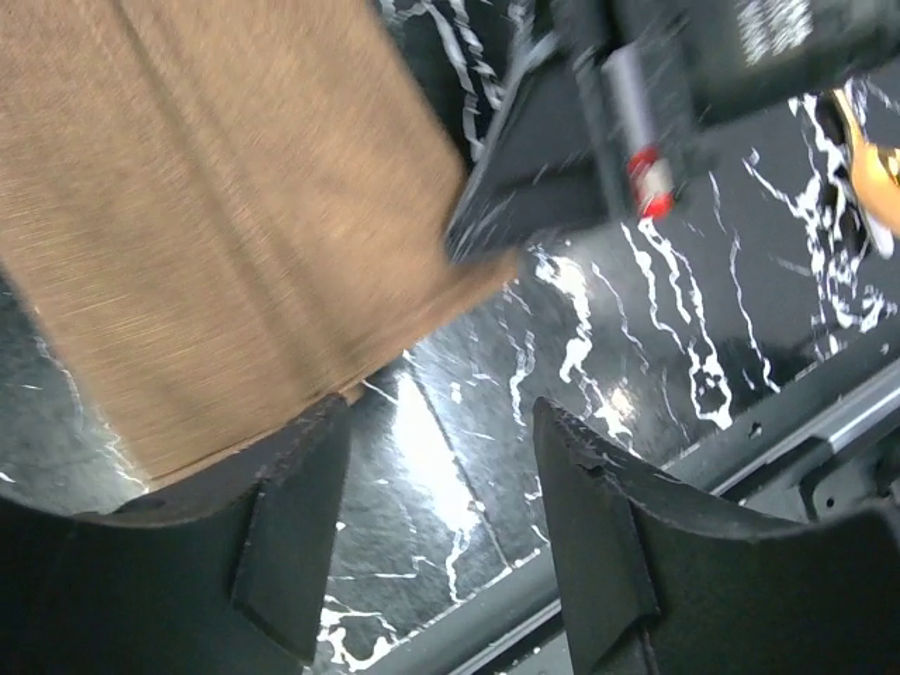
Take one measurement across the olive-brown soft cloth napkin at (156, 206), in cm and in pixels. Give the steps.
Real size ~ 17.1 cm
Opposite edges: (18, 286), (403, 66)
Apparent size = sqrt((403 - 18)**2 + (286 - 66)**2) = 443 px
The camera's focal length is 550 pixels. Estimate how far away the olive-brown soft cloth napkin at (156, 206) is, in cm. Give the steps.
Distance from the camera = focal length * real size / apparent size = 550 * 17.1 / 443 = 21.2 cm
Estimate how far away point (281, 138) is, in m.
0.212
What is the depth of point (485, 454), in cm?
25.3
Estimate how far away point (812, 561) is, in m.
0.042
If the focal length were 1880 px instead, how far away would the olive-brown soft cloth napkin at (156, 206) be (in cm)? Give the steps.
Distance from the camera = focal length * real size / apparent size = 1880 * 17.1 / 443 = 72.6 cm
